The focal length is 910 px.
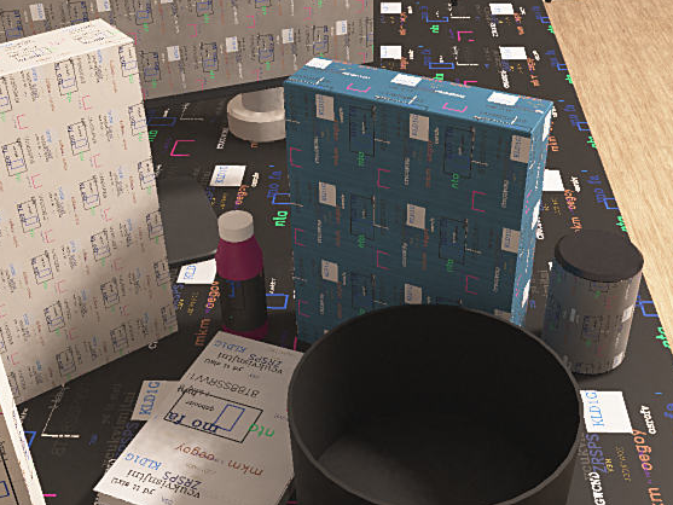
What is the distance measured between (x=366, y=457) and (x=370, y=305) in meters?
0.130

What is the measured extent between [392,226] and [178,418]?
233 mm

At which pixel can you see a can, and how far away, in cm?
(591, 300), 74.4 cm

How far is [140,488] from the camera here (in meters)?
0.683

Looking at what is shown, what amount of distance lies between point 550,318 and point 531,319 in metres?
0.071

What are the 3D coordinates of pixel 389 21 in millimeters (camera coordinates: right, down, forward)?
(88, -382, 1490)

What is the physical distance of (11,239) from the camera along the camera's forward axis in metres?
0.704

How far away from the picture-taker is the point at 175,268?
937mm

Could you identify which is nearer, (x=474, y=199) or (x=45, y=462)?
(x=474, y=199)

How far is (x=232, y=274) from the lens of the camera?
2.601 feet

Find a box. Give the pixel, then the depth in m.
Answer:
(21, 201), 0.694 m

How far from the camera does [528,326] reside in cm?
85.0

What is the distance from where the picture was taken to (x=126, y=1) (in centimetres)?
85.1

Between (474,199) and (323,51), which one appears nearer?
(474,199)

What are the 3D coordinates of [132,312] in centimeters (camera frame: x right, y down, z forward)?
(-18.1, 5.3, 81.1)

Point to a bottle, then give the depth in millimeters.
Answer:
[241,277], 794 millimeters

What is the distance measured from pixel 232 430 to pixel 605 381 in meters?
0.325

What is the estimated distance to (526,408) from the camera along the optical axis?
69.9 cm

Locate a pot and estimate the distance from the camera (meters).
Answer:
(433, 423), 0.747 meters

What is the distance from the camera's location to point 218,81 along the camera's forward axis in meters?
0.927
